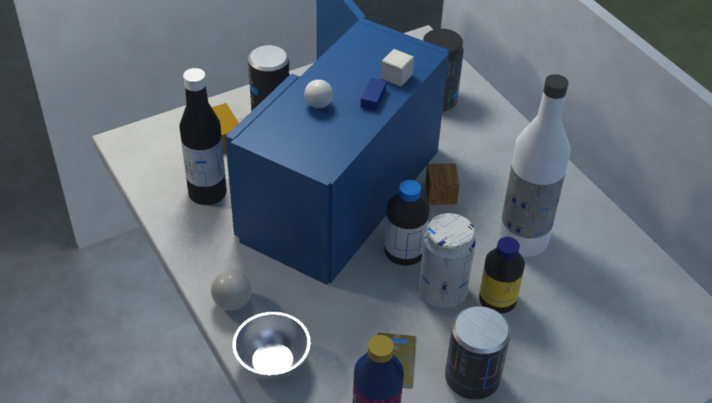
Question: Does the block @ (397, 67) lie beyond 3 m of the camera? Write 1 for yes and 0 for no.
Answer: 0

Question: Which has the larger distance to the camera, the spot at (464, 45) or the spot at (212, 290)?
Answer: The spot at (464, 45).

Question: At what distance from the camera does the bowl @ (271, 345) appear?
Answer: 1.36 m.

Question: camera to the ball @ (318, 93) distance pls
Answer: 1.38 m.

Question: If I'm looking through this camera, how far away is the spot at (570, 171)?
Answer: 1.62 m.

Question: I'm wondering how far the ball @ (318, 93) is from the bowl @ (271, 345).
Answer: 0.35 m.

